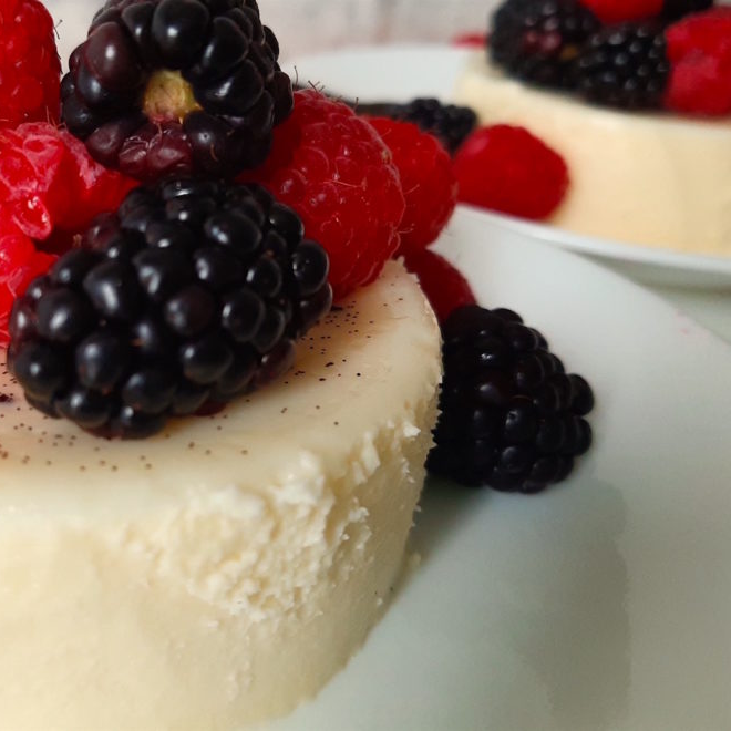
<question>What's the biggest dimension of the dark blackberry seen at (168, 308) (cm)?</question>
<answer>2.6 cm</answer>
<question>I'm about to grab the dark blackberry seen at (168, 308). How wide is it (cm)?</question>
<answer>1.8 cm</answer>
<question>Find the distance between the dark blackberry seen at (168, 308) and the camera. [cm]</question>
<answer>10.4 cm</answer>
